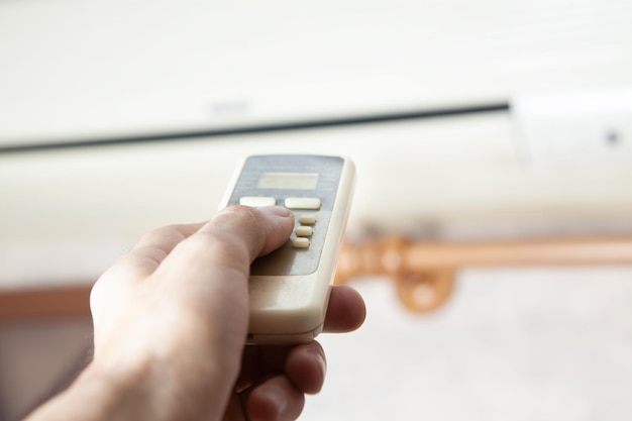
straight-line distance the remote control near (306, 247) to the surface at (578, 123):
22.9 centimetres.
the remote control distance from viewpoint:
58.7 centimetres.
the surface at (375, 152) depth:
78.3 centimetres.
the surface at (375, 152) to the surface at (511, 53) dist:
12.1 centimetres.
